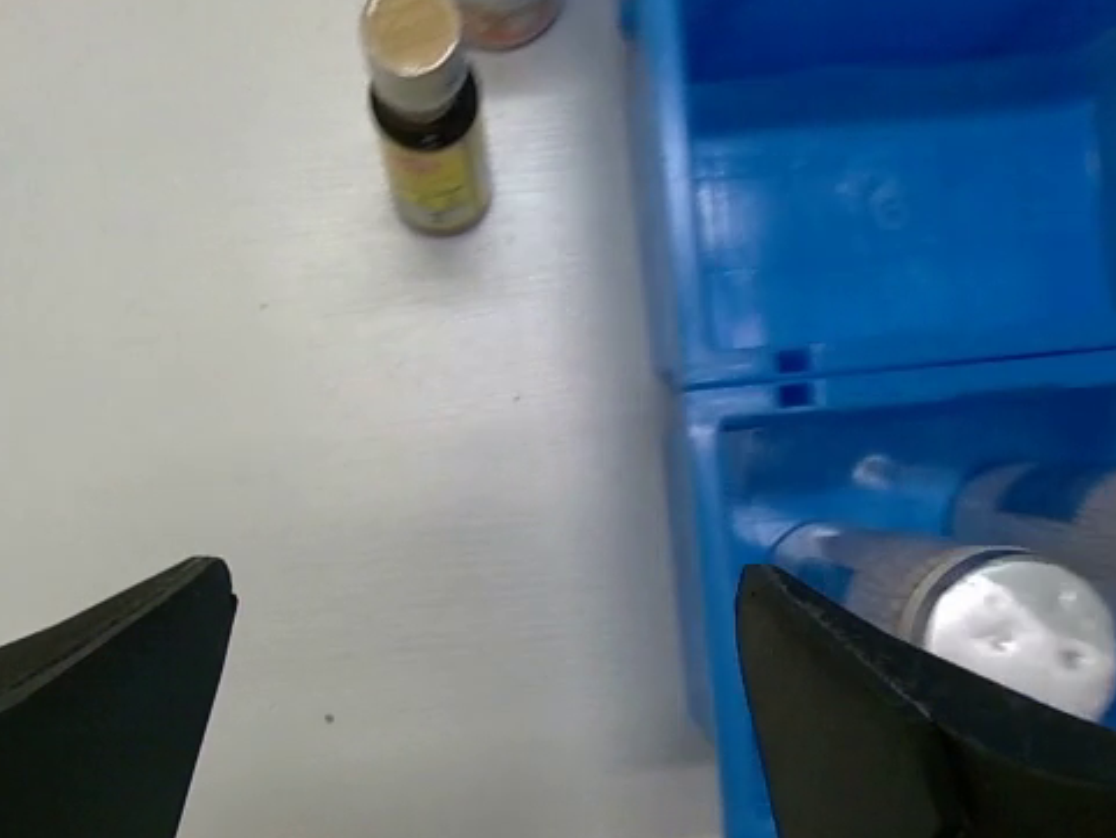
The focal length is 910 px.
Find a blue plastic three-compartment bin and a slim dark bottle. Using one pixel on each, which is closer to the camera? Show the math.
Blue plastic three-compartment bin: at (938, 251), depth ≈ 39.9 cm
Slim dark bottle: at (423, 82), depth ≈ 25.2 cm
Compare the depths: 25.2 < 39.9
Closer: slim dark bottle
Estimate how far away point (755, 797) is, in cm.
29.6
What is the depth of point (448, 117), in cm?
28.5
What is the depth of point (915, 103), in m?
0.395
